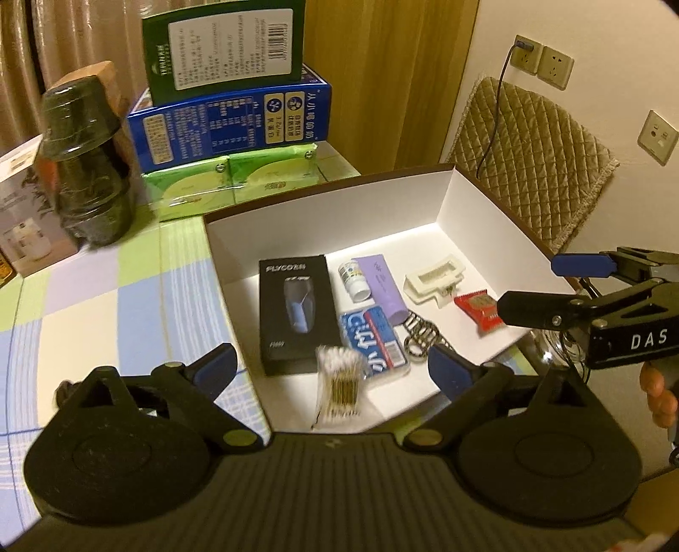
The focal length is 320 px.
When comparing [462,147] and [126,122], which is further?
[462,147]

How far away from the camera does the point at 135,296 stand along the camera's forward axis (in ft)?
1.19

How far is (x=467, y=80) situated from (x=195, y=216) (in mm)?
809

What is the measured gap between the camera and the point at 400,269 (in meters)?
0.42

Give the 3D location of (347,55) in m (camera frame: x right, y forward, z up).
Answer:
(0.029, 0.559, 0.454)

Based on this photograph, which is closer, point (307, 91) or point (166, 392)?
point (166, 392)

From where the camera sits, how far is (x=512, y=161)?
66.2 centimetres

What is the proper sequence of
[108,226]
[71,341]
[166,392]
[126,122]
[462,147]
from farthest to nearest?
[462,147], [108,226], [126,122], [71,341], [166,392]

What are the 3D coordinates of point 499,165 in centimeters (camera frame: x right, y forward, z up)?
(42.5, 69.9, 27.0)

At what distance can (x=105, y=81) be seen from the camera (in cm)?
27.2

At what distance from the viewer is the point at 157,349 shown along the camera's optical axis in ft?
1.05

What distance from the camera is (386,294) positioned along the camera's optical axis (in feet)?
1.20

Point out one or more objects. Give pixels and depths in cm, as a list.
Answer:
- metal hair clip (418, 335): 33.1 cm
- black FLYCO shaver box (297, 310): 31.9 cm
- red packet (479, 310): 35.5 cm
- blue pack (375, 339): 31.9 cm
- purple tube (384, 286): 37.4 cm
- dark wrapped jar (85, 165): 31.2 cm

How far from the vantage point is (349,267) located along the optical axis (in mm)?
384

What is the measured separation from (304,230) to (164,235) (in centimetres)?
23.3

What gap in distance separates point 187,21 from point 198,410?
399 mm

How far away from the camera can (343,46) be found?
537mm

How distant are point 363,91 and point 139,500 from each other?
0.77 m
